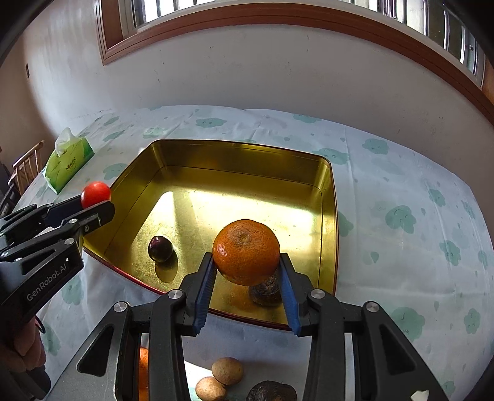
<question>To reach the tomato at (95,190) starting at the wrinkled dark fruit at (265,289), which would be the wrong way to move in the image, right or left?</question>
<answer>right</answer>
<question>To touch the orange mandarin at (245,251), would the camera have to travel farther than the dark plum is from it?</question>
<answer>no</answer>
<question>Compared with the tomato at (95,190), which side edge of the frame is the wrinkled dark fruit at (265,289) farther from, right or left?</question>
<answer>left</answer>
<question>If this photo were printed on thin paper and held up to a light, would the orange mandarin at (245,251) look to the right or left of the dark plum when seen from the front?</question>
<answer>right</answer>
